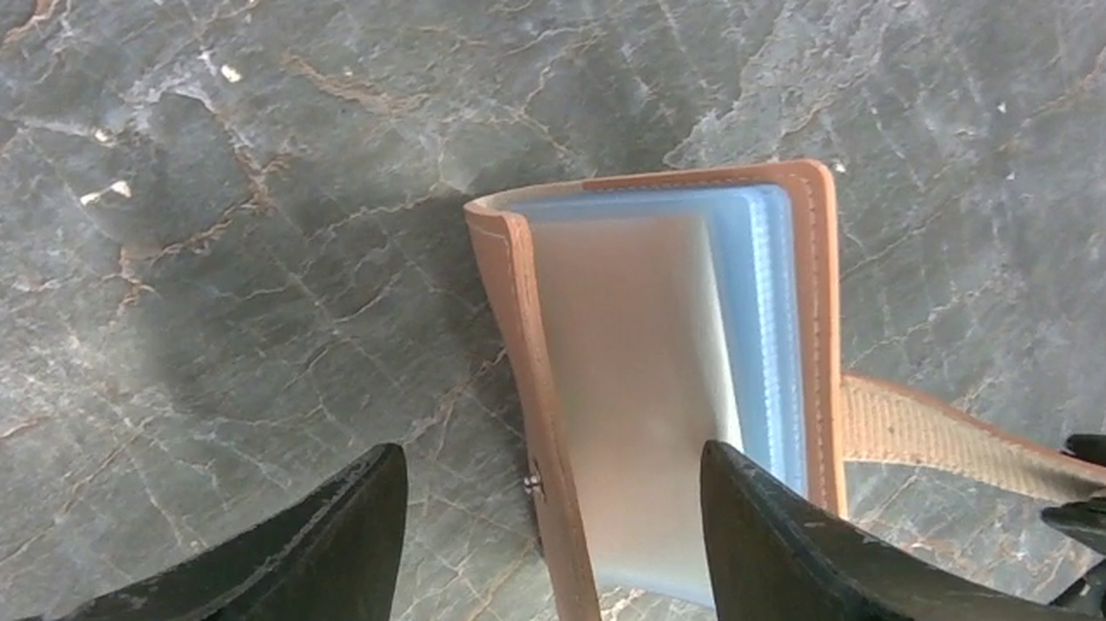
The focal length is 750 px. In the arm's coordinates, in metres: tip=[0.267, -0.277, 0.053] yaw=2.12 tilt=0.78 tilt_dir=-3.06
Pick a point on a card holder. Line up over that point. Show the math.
Card holder: at (658, 271)
Spot straight below the gripper: (481, 410)
Error right in the picture ≈ 0.015 m
Error up in the picture ≈ 0.039 m
Picture right, in the arm's axes = (cos(yaw), sin(yaw)) = (cos(2.12), sin(2.12)) = (-0.522, 0.853)
Picture up, in the arm's axes = (-sin(yaw), cos(yaw)) = (-0.853, -0.522)
Move = error right × picture right + error up × picture up = 0.015 × (-0.522, 0.853) + 0.039 × (-0.853, -0.522) = (-0.041, -0.008) m
New position = tip + move = (0.267, -0.277) + (-0.041, -0.008) = (0.226, -0.285) m
Distance to move = √((-0.041)² + (-0.008)²) = 0.042 m
Lined up already (within 0.02 m)? 0.042 ≥ 0.02, so no
